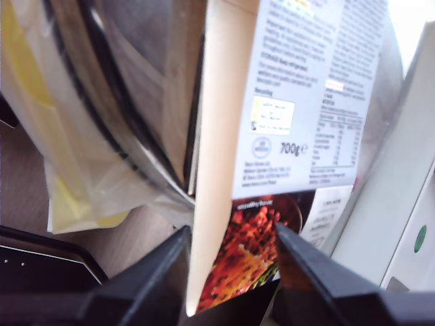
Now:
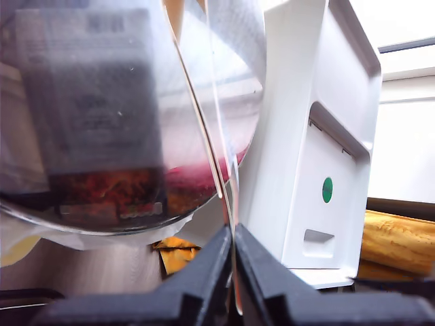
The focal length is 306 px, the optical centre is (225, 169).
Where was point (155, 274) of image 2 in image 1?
hidden
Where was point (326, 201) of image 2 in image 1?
[416, 250]
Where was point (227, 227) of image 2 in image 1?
on the gripper
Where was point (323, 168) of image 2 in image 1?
[424, 214]
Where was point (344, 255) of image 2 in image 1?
hidden
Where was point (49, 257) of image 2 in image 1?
hidden
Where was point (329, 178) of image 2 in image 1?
[425, 227]
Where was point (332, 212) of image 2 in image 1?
[416, 264]
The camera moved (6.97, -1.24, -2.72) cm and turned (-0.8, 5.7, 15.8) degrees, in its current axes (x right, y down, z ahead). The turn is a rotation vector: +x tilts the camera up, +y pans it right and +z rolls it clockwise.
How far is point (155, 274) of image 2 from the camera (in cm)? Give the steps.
Match in image 1: hidden, so can't triangulate
Depth ≈ 104.5 cm
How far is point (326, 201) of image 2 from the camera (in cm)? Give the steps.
Match in image 1: (416, 250)
Lens distortion: small
Without the rotation = (416, 250) rotated by (0.8, -5.7, -15.8) degrees = (389, 193)
Disparity in x = 389 - 326 = 63 px
Pixels from centre = 389 - 225 = 164 px
Depth = (focal length · move right - pixels from centre · move ahead) / disparity = (306 · 6.97 - 164 · (-2.72)) / 63 = (2132.82 - (-446.08)) / 63 = 2578.9 / 63 = 40.9 cm
